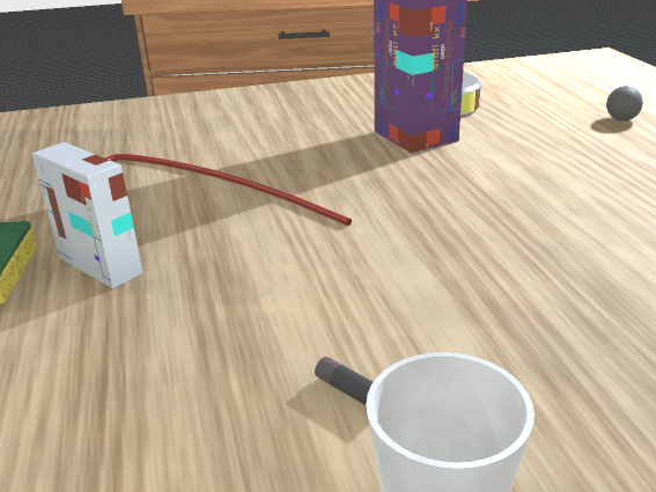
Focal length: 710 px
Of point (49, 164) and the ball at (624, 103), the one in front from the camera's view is point (49, 164).
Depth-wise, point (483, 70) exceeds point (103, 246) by 485 millimetres.
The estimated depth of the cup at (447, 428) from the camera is 345 millimetres.
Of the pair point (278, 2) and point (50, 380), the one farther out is point (278, 2).
